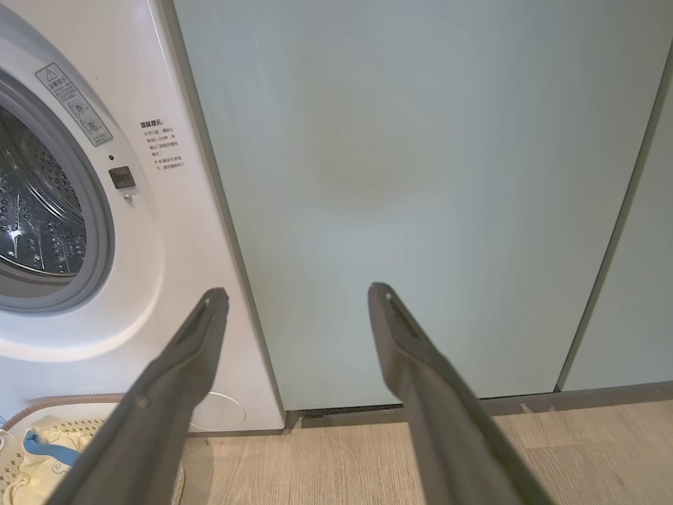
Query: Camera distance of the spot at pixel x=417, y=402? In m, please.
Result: approximately 0.075 m
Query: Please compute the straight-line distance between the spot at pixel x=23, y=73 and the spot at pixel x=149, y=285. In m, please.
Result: approximately 0.258 m
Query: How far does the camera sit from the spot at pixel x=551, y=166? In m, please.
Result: approximately 0.361 m
